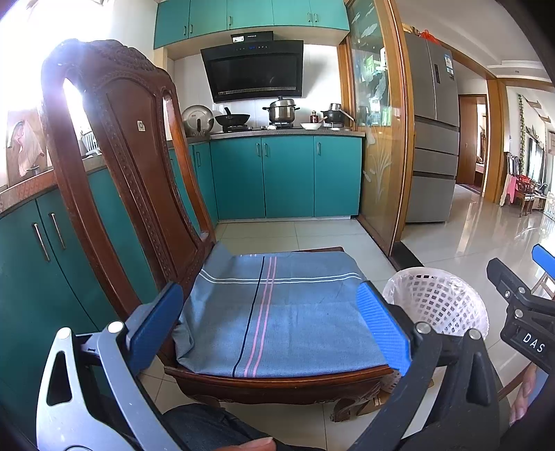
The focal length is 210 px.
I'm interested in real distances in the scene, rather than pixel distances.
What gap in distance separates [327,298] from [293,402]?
243mm

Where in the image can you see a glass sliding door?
(378, 146)

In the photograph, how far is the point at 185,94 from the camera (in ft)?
6.11

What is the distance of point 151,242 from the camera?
32.3cm

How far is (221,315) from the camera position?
42.2 centimetres

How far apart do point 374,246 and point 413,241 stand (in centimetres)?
39.5

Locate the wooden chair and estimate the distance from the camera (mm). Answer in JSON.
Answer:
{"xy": [114, 156], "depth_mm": 251}

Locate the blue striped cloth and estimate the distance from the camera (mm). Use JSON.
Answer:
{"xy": [278, 312], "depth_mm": 421}

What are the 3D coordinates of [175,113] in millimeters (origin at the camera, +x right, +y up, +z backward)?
(-245, 284, -463)

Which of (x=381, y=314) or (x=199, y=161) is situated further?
(x=199, y=161)

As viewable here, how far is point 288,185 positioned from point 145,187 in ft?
4.85

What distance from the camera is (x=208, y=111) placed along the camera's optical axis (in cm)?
171.8

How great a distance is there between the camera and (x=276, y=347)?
1.115 ft

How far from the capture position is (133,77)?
0.28 metres

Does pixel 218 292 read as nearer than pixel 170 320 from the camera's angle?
No

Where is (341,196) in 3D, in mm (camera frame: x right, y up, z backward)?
(624, 234, -1763)

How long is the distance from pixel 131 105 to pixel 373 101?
162.3cm

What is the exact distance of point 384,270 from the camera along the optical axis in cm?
116.5

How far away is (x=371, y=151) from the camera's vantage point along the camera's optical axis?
1487 millimetres

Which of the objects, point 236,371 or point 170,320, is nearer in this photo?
point 170,320
